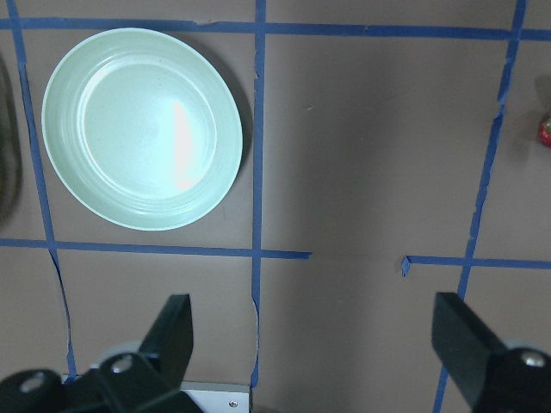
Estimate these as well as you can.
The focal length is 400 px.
**Question:** How far is the plate at (142, 131) beyond where the jaws currently end, along the gripper axis in millimetres? Number only.
**Answer:** 263

**Question:** Teleop question: on the wrist feed, do I drive up or down to aim at the plate at (142, 131)?
**Answer:** up

**Question:** How far is the plate at (142, 131) displaced sideways from the gripper fingers in millimetres? Number only. Use signs: + is left.
**Answer:** 159

